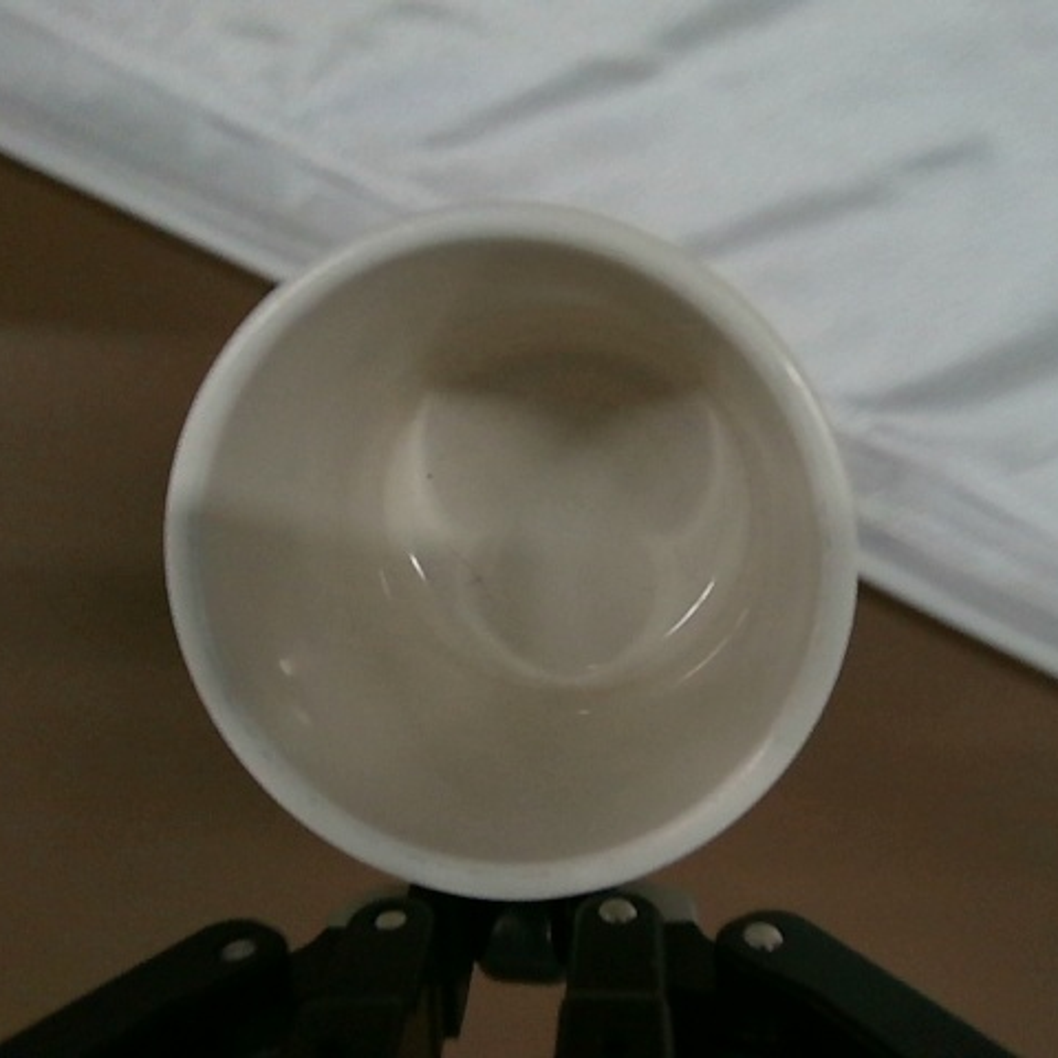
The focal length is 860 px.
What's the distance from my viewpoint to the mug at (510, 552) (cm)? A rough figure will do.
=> That's 20 centimeters.
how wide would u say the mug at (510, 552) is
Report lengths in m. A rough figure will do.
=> roughly 0.09 meters
